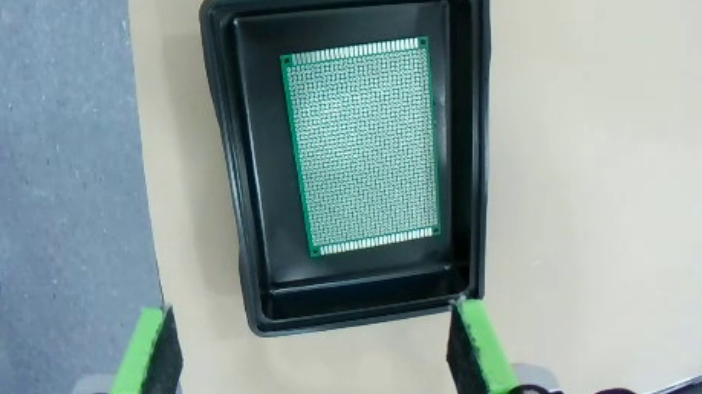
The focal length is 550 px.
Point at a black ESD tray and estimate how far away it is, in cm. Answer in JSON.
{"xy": [294, 292], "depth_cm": 31.9}
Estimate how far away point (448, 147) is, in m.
0.304
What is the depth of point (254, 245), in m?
0.293
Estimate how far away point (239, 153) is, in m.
0.268
